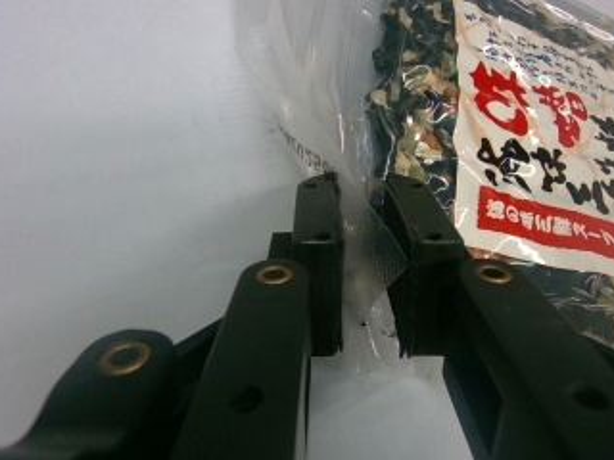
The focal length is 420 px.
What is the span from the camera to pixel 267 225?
10.7cm

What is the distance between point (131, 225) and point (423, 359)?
0.07 m

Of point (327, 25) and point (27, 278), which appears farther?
point (327, 25)

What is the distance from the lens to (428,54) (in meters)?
0.12

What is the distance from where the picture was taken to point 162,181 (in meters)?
0.10

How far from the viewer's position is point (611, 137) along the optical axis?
0.445 feet

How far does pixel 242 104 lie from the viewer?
112mm

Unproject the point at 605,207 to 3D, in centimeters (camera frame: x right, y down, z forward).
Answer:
(8.8, -0.6, 11.6)

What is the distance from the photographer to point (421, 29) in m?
0.13

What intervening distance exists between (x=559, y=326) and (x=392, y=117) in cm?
6.6

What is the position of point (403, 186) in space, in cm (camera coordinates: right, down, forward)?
(2.2, -1.0, 9.4)

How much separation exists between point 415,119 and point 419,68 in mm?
20

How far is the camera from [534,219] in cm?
10.4

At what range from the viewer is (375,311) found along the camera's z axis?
9.0 cm

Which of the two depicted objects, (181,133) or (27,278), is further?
(181,133)

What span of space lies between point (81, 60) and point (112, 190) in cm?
3.9

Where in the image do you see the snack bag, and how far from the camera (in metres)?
[561, 163], 0.119 metres

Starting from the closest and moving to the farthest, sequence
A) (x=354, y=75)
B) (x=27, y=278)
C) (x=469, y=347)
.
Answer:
(x=469, y=347), (x=27, y=278), (x=354, y=75)
